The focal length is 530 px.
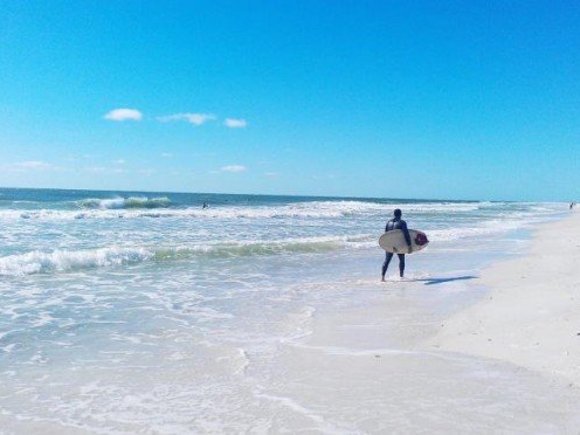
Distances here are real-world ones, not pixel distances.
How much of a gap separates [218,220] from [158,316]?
27.9 metres

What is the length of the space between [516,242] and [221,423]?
72.1 ft

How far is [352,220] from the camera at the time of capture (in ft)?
142

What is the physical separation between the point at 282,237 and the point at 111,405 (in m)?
19.6

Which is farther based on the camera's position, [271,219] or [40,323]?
[271,219]

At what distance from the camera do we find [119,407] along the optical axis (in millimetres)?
5108

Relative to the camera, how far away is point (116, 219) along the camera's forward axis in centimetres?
3480

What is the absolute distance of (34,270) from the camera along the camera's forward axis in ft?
45.5

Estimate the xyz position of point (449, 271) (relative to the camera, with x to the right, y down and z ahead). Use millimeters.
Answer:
(4404, 1504, 14970)

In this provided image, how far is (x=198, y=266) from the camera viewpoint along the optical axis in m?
15.8

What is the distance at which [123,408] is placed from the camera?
5078mm

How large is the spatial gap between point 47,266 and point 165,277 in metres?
3.55

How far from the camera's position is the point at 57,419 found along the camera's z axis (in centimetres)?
482

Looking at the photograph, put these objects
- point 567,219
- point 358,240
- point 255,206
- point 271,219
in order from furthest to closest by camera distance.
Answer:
1. point 255,206
2. point 567,219
3. point 271,219
4. point 358,240

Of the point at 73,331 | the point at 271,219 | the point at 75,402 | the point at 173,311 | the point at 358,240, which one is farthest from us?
the point at 271,219

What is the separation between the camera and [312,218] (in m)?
44.4

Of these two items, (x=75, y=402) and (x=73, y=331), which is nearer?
(x=75, y=402)

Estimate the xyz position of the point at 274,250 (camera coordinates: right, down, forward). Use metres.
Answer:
(-0.59, 1.25, 19.98)

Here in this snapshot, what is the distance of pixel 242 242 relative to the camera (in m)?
21.6

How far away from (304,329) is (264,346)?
46.7 inches

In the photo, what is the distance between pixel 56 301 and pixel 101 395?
563cm

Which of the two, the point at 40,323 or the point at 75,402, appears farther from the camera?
the point at 40,323

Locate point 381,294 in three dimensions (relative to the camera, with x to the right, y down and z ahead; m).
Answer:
(1.97, 1.65, 11.61)
